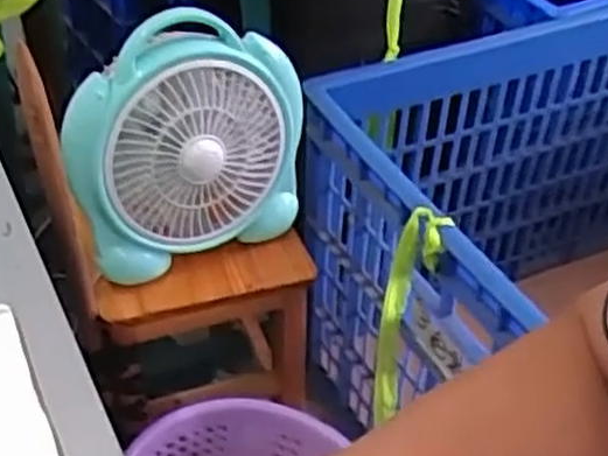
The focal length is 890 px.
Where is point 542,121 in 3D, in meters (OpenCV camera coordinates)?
(0.326, -0.146, 1.270)

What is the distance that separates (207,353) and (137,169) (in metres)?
0.514

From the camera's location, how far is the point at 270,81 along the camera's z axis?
84.8 cm

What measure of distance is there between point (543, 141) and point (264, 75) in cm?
59.0

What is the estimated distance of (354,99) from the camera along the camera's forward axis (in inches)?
42.74

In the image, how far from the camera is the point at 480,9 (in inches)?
50.74

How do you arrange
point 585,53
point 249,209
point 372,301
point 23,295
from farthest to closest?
point 585,53, point 372,301, point 249,209, point 23,295

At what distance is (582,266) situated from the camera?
1528 mm

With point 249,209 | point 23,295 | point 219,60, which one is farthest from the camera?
point 249,209

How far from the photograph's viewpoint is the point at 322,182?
1115 millimetres

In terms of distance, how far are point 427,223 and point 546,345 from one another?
0.495m

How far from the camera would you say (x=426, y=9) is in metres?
1.243

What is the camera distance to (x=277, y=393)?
1010 mm

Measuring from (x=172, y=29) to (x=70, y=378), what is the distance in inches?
19.05

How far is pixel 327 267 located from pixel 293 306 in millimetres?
247

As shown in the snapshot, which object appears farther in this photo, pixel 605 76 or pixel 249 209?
pixel 605 76

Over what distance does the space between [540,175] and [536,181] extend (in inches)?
0.43

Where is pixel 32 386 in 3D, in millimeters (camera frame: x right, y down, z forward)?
(-121, 71, 387)

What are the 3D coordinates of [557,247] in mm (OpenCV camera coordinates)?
(407, 33, 1483)

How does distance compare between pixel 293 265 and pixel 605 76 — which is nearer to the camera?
pixel 293 265

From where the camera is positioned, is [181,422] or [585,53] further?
[585,53]

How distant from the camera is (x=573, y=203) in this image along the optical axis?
4.694ft

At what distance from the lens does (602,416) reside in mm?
360
